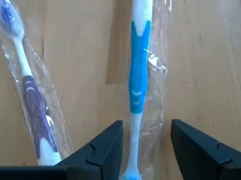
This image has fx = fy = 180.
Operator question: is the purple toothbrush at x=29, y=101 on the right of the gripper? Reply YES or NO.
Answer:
NO
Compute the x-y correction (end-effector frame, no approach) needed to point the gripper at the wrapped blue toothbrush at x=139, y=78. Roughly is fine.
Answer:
Left: 0 in; up: 1 in
